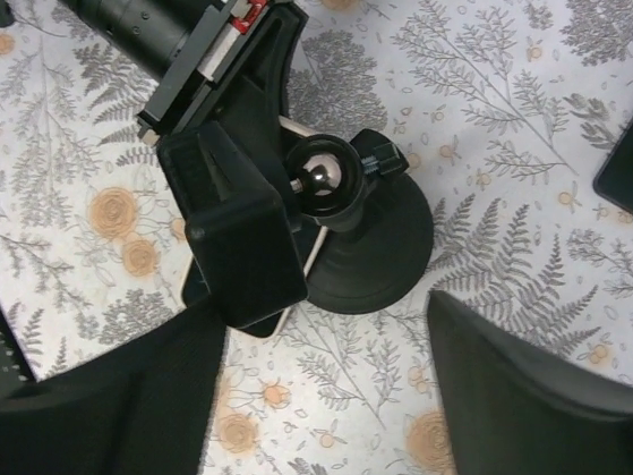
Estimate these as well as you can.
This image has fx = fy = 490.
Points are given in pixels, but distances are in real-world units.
Q: What distance separates the spot at (249, 225) from the spot at (230, 93)?
A: Roughly 161 millimeters
Q: Depth of the spot at (563, 273) from the viewer?
A: Roughly 330 millimeters
Q: Please compute the straight-line distance between the spot at (255, 197) and the spot at (362, 447).
A: Roughly 273 millimeters
Q: does the spot at (455, 354) exceed 50 millimeters in distance from the camera
(yes/no)
A: Yes
Q: Can you see whether the spot at (255, 197) or the spot at (362, 447) is farther from the camera?
A: The spot at (362, 447)
Q: distance from the spot at (409, 133) to the spot at (455, 354)?
A: Roughly 264 millimeters
Q: I need to know: is the spot at (230, 93) over 440 millimeters from the camera? (yes/no)
A: No
Q: is the spot at (249, 225) further away than 200 millimeters from cam
(yes/no)
A: No
